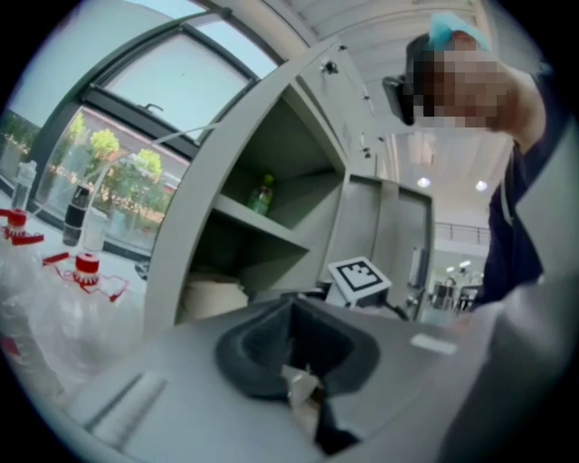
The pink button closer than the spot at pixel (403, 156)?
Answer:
pink button not found
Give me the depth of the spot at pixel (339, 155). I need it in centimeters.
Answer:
28.5 cm
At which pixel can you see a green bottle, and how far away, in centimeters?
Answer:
(262, 193), 40.8 cm
